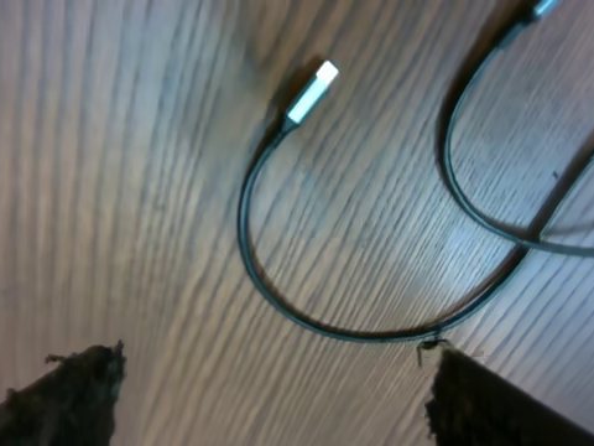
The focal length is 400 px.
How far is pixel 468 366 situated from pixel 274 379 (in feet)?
0.609

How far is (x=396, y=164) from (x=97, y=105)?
5.41 inches

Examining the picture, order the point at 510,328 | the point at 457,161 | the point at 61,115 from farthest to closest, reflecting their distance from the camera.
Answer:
the point at 510,328
the point at 457,161
the point at 61,115

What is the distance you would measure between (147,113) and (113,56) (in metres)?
0.026

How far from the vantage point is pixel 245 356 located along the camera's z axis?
9.43 inches

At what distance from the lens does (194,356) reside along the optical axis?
23.8cm

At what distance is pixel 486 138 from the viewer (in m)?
0.188

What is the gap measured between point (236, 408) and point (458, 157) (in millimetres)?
201

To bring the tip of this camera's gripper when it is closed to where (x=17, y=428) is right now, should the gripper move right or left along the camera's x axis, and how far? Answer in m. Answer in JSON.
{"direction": "left", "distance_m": 0.037}

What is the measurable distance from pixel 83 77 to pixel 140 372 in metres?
0.171

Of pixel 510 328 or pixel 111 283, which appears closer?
pixel 111 283

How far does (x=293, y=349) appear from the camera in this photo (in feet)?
0.784

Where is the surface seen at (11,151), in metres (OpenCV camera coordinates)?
(-0.131, -0.033, 0.177)

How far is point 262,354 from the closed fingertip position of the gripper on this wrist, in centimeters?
15.2

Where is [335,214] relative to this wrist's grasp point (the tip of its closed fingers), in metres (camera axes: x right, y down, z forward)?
(0.023, -0.038, 0.106)

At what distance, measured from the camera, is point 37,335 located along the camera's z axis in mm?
225

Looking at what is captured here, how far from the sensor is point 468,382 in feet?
0.270

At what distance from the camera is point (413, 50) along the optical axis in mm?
169

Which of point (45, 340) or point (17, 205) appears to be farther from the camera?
point (45, 340)

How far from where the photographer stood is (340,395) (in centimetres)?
25.9

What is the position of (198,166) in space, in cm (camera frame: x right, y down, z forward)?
(-4.6, -2.6, 18.6)

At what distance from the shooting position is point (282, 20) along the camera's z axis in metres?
0.161

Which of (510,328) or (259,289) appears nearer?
(259,289)

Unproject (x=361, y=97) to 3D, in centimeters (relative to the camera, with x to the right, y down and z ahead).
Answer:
(2.8, -5.5, 17.6)

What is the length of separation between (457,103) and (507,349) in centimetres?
15.9

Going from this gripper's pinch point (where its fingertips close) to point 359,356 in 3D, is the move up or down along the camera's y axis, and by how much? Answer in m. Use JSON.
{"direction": "down", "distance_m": 0.046}

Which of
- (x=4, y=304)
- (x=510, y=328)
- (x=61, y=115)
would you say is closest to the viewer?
(x=61, y=115)
